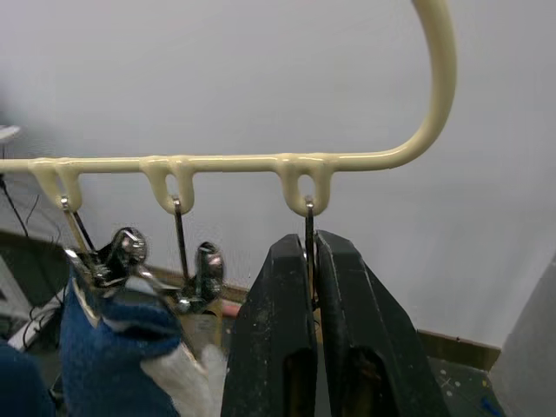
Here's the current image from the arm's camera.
Can you tell how far point (263, 325) is from the camera, in centimetres?
=> roughly 6.5 cm
How far into the scene is point (330, 281), counting from the camera, in centimetres?
=> roughly 7.6 cm
From where this photo was taken, how far away is point (341, 327), in centimetres?
=> roughly 6.5 cm
Give me the range from the camera to point (47, 192). Answer in centimetres.
=> roughly 12.9 cm
is point (301, 260) closer than 20 cm to the camera
=> yes
From the camera, how far is point (304, 290), in centimetres?
=> roughly 7.2 cm
